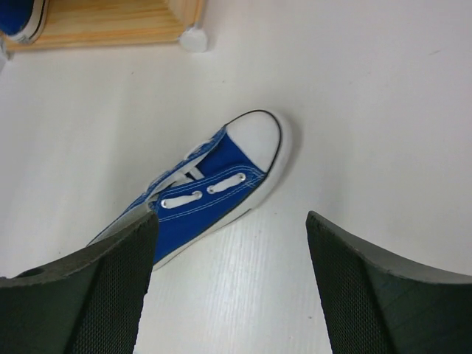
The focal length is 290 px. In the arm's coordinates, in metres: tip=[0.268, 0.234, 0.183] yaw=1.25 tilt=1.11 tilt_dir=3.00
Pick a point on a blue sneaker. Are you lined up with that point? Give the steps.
Blue sneaker: at (228, 175)
Spot straight below the gripper: (287, 229)
Offset right in the image ≈ -0.051 m
Offset up in the image ≈ 0.054 m
Image right, in the arm's axes = (cos(yaw), sin(yaw)) = (cos(1.25), sin(1.25)) = (0.315, 0.949)
Image up, in the arm's axes = (-sin(yaw), cos(yaw)) = (-0.949, 0.315)
Move = offset right × image right + offset up × image up = -0.051 × (0.315, 0.949) + 0.054 × (-0.949, 0.315) = (-0.067, -0.031) m
Target = tip + move = (0.268, 0.234) + (-0.067, -0.031) = (0.201, 0.203) m
Length of the move = √((-0.067)² + (-0.031)²) = 0.074 m
Lined up (within 0.02 m)? 0.074 ≥ 0.02, so no
